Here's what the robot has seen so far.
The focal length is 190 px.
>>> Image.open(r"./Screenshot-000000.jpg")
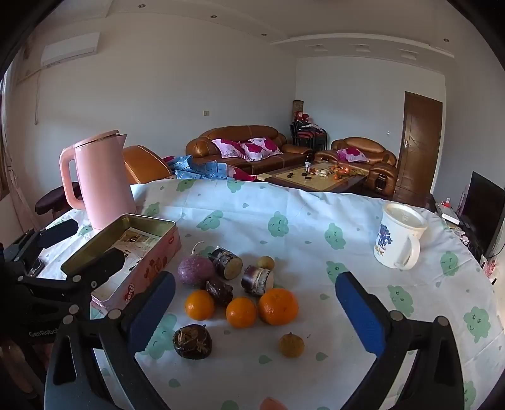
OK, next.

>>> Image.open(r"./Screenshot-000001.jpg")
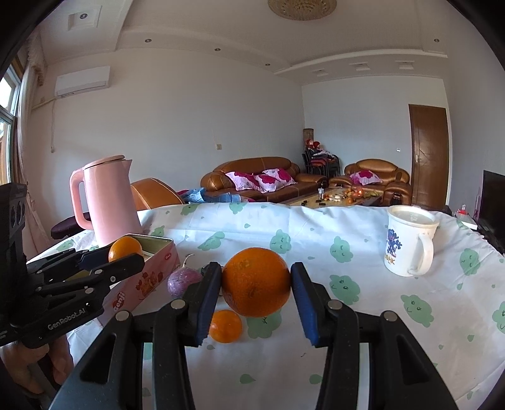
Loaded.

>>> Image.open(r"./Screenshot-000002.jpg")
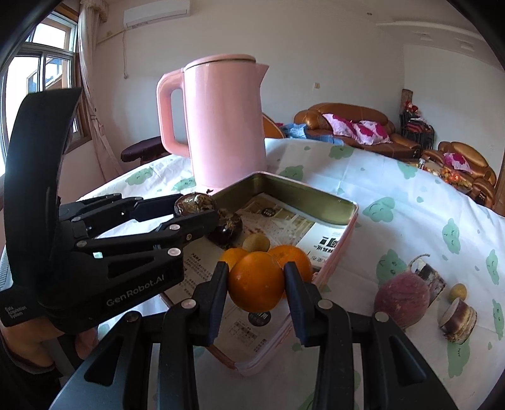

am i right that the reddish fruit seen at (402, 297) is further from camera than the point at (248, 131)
no
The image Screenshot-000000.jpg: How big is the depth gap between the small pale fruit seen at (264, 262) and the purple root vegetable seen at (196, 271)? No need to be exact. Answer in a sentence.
It's 2 inches deeper.
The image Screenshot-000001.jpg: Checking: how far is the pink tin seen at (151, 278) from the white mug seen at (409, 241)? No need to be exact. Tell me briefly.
Just about 15 inches.
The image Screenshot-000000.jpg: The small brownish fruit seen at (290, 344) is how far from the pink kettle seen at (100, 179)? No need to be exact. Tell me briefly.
Just about 18 inches.
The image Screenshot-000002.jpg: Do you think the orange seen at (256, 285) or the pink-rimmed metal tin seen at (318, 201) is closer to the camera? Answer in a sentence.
It's the orange.
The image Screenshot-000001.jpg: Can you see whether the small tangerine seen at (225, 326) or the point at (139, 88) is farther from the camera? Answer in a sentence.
That's the point at (139, 88).
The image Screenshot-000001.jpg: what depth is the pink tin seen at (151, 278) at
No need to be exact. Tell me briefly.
Maybe 10 inches.
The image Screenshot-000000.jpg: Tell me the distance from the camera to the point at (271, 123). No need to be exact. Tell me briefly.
145 inches or so.
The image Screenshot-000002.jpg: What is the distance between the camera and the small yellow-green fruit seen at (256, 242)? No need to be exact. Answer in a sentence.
That's 7 inches.
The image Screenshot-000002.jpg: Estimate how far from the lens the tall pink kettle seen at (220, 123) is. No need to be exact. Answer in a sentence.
The depth is 10 inches.
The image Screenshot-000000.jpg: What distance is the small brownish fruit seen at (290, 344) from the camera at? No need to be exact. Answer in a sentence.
The camera is 7 inches from the small brownish fruit seen at (290, 344).
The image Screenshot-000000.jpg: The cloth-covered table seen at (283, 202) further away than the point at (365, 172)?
no
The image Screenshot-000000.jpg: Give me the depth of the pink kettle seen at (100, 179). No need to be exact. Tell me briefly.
Maybe 13 inches.
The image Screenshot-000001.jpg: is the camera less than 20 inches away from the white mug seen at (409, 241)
yes
